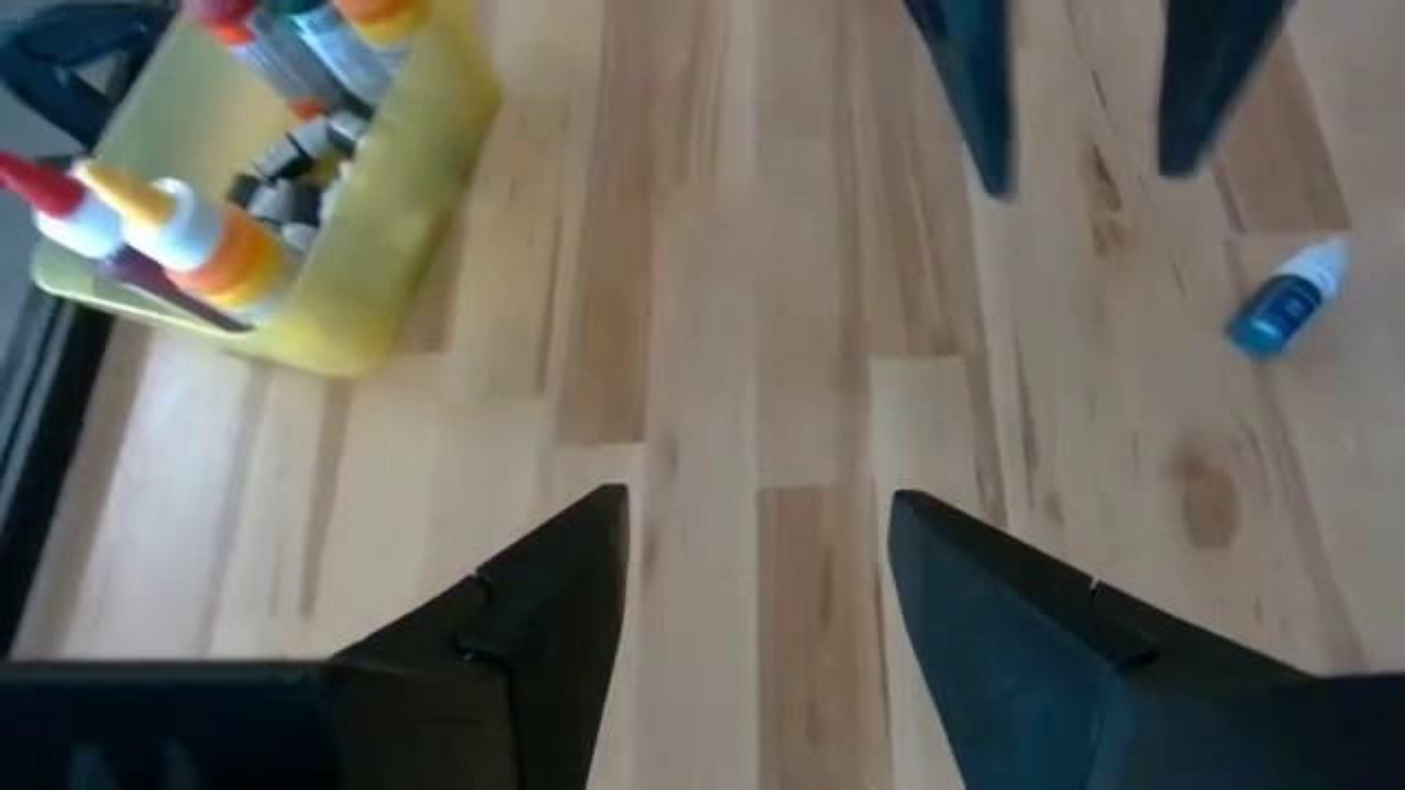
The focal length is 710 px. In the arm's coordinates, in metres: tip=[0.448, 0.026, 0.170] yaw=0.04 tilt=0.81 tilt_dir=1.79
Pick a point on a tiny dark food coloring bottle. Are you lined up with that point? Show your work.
Tiny dark food coloring bottle: pixel (1289, 297)
Going straight down, the gripper lands at: (825, 644)
Error right in the picture ≈ 0.167 m
Error up in the picture ≈ 0.105 m
Picture right, in the arm's axes = (cos(yaw), sin(yaw)) = (cos(0.04), sin(0.04)) = (0.999, 0.040)
Picture up, in the arm's axes = (-sin(yaw), cos(yaw)) = (-0.040, 0.999)
Move = error right * picture right + error up * picture up = 0.167 * (0.999, 0.040) + 0.105 * (-0.040, 0.999) = (0.163, 0.112) m
Target = tip + move = (0.448, 0.026) + (0.163, 0.112) = (0.611, 0.138) m
Distance to move = sqrt(0.163^2 + 0.112^2) = 0.198 m
Lined up (within 0.02 m)? 0.198 >= 0.02, so no
